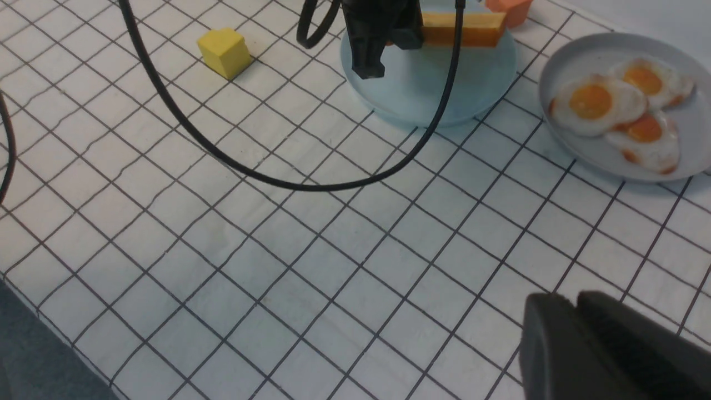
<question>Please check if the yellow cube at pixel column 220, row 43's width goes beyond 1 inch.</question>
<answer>yep</answer>
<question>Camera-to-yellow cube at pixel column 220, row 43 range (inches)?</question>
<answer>roughly 20.7 inches</answer>
